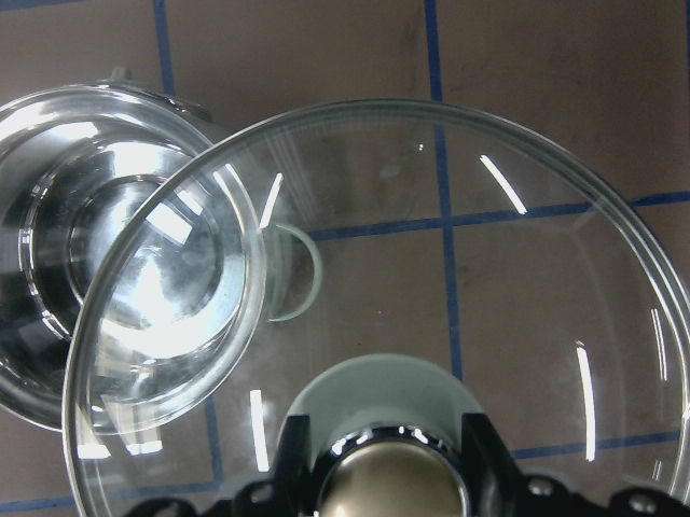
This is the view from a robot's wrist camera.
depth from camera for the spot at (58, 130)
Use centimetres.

35.2cm

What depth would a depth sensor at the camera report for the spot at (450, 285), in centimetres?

47.0cm

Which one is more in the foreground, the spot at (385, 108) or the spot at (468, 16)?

the spot at (385, 108)

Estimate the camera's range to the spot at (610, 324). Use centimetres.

47.4cm

